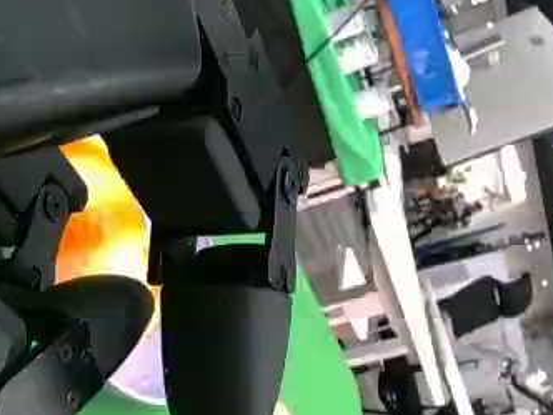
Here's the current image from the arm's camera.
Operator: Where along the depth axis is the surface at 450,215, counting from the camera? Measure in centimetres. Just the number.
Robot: 573.4
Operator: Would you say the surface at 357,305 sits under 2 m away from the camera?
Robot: yes
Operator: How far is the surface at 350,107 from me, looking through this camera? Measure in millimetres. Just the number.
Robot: 1142
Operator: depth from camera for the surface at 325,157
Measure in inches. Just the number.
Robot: 46.6
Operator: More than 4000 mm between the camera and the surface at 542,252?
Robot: yes
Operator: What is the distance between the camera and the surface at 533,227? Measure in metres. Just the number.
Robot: 5.674
